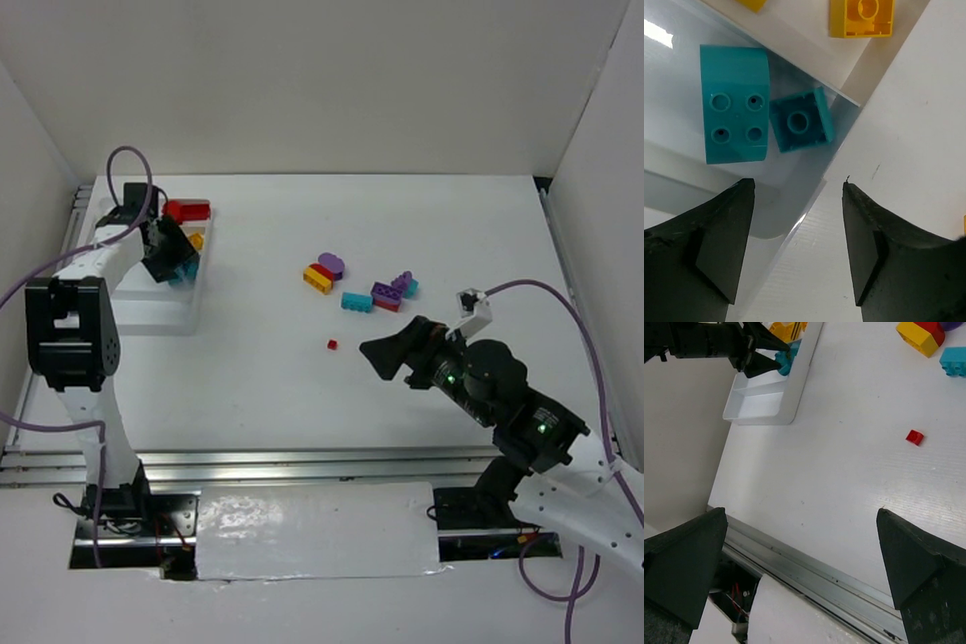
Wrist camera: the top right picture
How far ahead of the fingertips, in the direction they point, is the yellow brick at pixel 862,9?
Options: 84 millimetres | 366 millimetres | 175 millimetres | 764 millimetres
84 millimetres
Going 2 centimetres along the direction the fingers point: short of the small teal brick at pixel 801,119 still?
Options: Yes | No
Yes
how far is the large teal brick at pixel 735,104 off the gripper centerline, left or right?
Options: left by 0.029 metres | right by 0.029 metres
left by 0.029 metres
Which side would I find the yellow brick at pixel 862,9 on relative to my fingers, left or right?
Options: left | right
right
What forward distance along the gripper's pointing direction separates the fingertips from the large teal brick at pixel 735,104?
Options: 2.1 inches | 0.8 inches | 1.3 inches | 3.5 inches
0.8 inches
